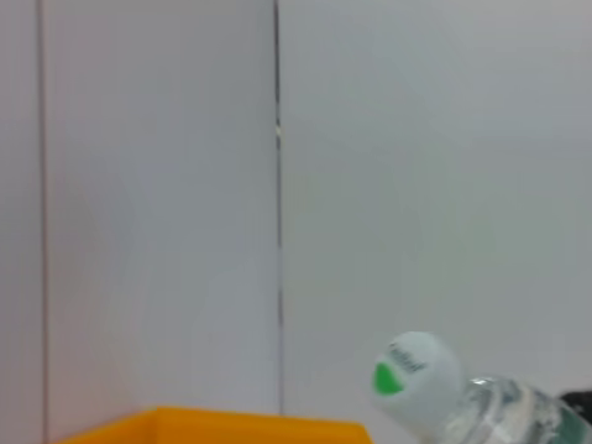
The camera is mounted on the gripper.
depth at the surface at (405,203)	0.85 m
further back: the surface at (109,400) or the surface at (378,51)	the surface at (378,51)
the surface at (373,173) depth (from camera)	0.86 m
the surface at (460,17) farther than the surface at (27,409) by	0.31 m
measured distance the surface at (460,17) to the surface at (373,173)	0.19 m
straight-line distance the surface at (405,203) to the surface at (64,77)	0.42 m
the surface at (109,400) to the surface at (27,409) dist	0.09 m
